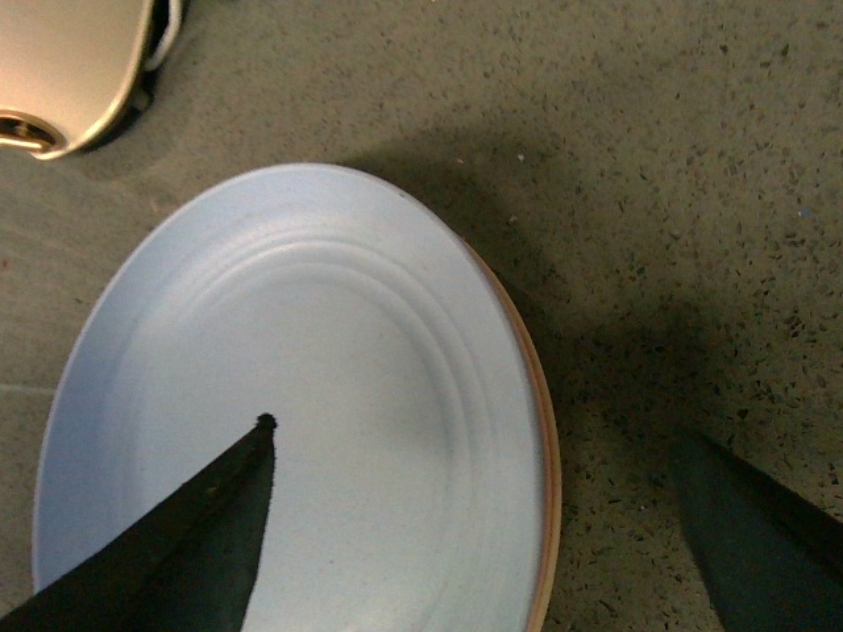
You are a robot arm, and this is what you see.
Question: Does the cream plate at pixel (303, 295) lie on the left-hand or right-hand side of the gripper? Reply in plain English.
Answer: Left, judging by the image.

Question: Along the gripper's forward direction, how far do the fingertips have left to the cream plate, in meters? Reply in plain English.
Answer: 0.111 m in the pointing direction.

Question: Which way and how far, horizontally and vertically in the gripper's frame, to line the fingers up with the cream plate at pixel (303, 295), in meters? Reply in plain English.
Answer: It's 0.055 m to the left and 0.026 m down in the gripper's frame.

